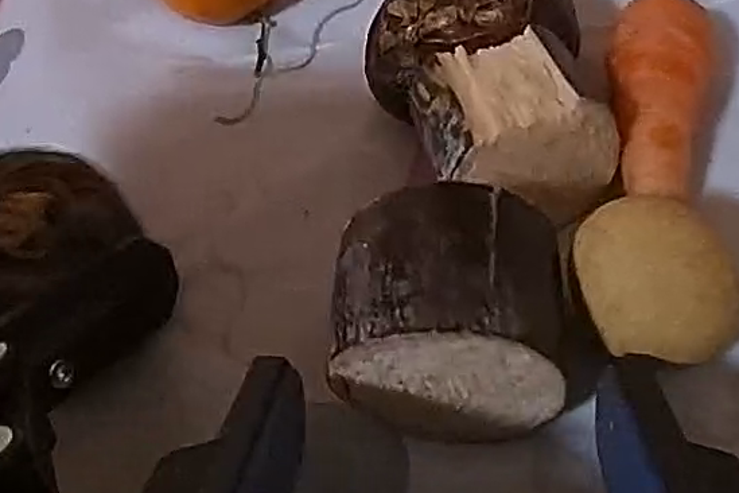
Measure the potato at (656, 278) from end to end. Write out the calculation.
True size ≈ 2.7 cm
Edge pixels: (620, 199), (694, 362)
Size in pixels = √((694 − 620)² + (362 − 199)²) = 179 px
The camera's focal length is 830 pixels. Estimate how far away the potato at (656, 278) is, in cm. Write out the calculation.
Depth = focal length × true size ÷ size in pixels = 830 × 2.7 ÷ 179 = 12.5 cm
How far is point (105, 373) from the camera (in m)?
0.15
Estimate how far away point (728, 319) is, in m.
0.12
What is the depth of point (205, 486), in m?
0.08
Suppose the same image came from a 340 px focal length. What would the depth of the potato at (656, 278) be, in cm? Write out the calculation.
Depth = focal length × true size ÷ size in pixels = 340 × 2.7 ÷ 179 = 5.1 cm
